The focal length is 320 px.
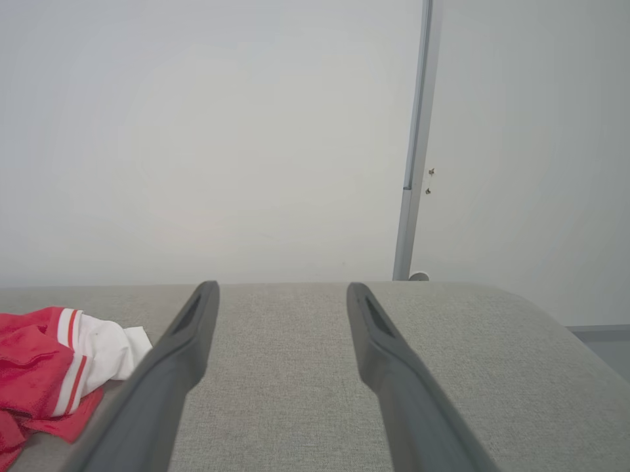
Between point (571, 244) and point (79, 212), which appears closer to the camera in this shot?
point (79, 212)

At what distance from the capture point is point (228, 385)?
280mm

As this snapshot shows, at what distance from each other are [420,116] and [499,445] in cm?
49.0

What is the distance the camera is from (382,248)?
629mm

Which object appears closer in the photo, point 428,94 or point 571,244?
point 428,94

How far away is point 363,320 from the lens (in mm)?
90

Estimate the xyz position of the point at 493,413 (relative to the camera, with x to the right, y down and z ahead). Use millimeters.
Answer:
(142, 143, 274)

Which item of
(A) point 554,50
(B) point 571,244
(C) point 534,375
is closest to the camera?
(C) point 534,375

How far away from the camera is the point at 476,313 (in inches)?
16.41

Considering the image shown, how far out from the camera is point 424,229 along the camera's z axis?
0.695m

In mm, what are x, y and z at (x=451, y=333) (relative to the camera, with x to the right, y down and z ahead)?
(146, 105, 370)

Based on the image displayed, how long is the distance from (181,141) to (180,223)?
0.145m

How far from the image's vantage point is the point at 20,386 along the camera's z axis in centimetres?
21.0

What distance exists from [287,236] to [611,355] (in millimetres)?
850

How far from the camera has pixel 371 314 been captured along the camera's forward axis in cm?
9.4

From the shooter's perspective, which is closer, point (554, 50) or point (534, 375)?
point (534, 375)

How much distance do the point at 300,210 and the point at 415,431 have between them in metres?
0.530

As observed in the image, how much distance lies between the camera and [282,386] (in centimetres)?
28.3

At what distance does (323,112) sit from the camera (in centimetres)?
52.9

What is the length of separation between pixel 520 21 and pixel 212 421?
730 millimetres

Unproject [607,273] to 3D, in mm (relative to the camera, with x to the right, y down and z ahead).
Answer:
(647, 82, 776)

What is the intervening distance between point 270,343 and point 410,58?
1.533 ft

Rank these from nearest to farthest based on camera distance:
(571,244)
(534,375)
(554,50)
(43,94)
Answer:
1. (534,375)
2. (43,94)
3. (554,50)
4. (571,244)
